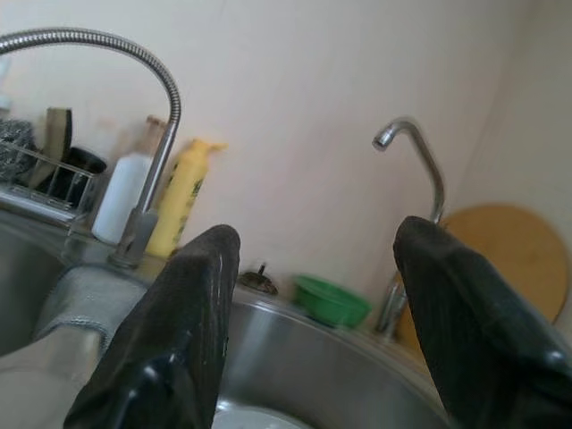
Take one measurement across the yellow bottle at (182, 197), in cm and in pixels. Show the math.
Real size ≈ 4.9 cm
Edges: (165, 188), (193, 203)
Size in pixels = √((193 - 165)² + (203 - 188)²) = 32 px
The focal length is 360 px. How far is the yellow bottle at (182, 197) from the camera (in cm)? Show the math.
Distance from the camera = focal length · real size / size in pixels = 360 · 4.9 / 32 = 55.1 cm
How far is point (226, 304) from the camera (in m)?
0.079
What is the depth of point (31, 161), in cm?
46.9
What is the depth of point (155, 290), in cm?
6.6
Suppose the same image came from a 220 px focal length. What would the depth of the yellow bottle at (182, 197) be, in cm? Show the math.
Distance from the camera = focal length · real size / size in pixels = 220 · 4.9 / 32 = 33.7 cm
